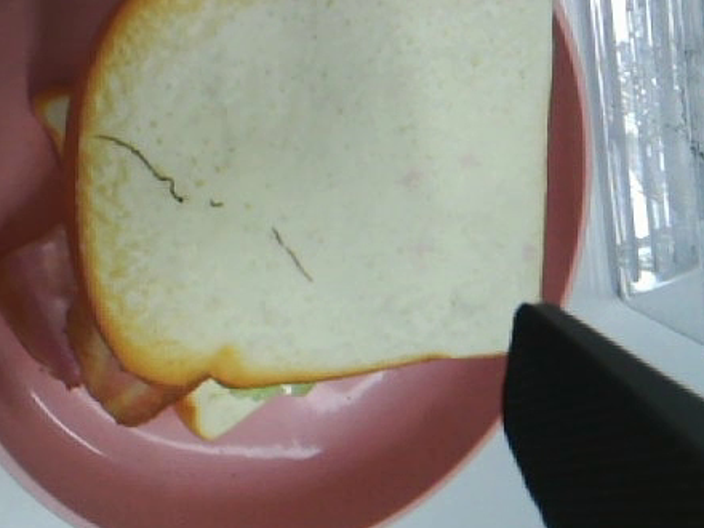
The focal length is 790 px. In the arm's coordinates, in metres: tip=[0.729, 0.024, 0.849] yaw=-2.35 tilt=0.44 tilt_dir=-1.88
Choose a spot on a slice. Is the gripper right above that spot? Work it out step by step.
Slice: pixel (309, 160)
Where the gripper would land: (124, 255)
Offset right in the image ≈ 0.046 m
Offset up in the image ≈ 0.019 m
Image right, in the arm's axes = (cos(yaw), sin(yaw)) = (cos(-2.35), sin(-2.35)) = (-0.703, -0.711)
Image up, in the arm's axes = (-sin(yaw), cos(yaw)) = (0.711, -0.703)
Move = offset right × image right + offset up × image up = 0.046 × (-0.703, -0.711) + 0.019 × (0.711, -0.703) = (-0.019, -0.046) m
Goal = tip + move = (0.729, 0.024) + (-0.019, -0.046) = (0.710, -0.022) m
Distance to move = √((-0.019)² + (-0.046)²) = 0.050 m
Lined up (within 0.02 m)? 0.050 ≥ 0.02, so no
